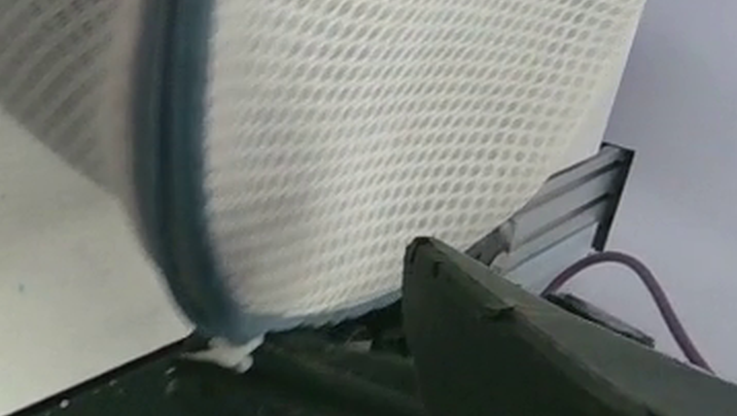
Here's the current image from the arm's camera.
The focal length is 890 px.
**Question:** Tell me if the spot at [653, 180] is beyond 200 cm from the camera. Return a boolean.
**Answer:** False

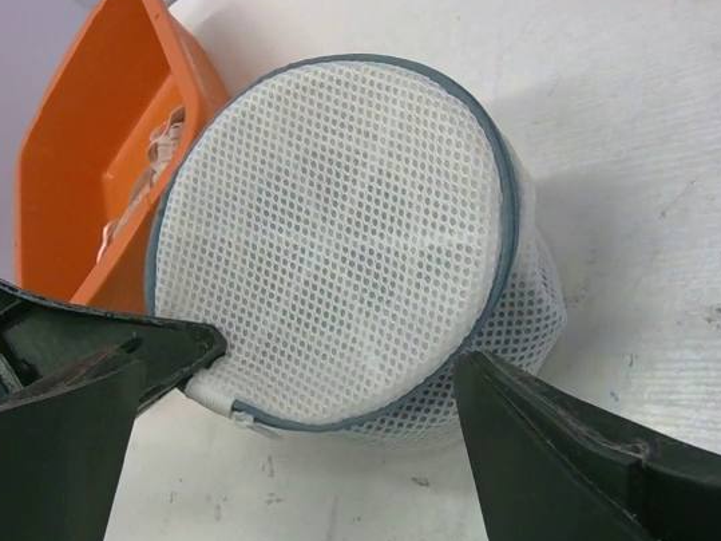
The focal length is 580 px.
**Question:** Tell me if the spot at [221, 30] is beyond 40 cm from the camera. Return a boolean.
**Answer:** True

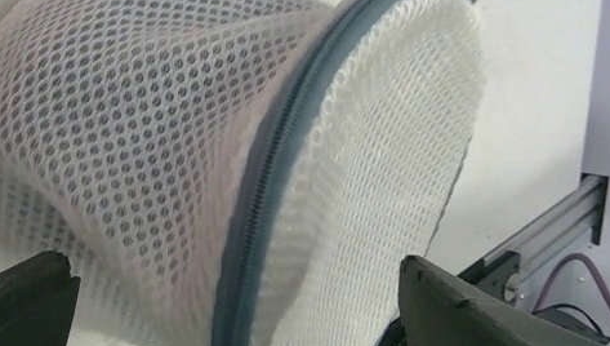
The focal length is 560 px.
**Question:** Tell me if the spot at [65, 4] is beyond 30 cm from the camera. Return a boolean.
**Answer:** False

